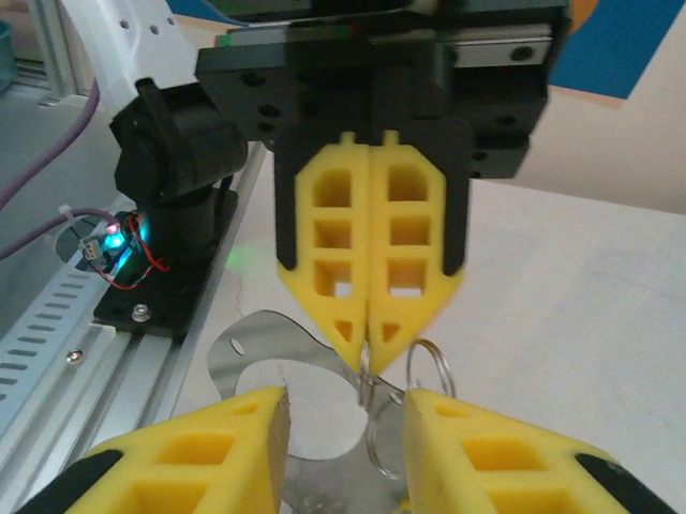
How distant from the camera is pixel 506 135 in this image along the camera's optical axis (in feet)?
0.460

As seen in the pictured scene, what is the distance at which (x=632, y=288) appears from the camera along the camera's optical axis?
464mm

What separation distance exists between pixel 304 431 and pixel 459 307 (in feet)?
0.627

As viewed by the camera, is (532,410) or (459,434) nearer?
(459,434)

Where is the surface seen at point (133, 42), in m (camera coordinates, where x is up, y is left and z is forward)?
(0.139, 0.134, 0.269)

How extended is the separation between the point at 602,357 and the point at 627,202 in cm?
44.8

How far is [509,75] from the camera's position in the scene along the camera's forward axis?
0.409ft

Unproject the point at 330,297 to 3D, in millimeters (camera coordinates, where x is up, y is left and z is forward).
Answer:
(-11, 3, 114)

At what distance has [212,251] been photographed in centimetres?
37.6

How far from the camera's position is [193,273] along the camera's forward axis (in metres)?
0.355

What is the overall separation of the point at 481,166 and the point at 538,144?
0.566 meters

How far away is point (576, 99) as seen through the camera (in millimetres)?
593

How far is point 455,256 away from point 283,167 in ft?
0.168

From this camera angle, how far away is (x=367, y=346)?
11.5 centimetres

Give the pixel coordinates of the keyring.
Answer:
(429,369)

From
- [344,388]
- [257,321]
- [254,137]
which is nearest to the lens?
[254,137]

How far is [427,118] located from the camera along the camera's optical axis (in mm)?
107

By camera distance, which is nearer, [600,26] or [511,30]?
[511,30]
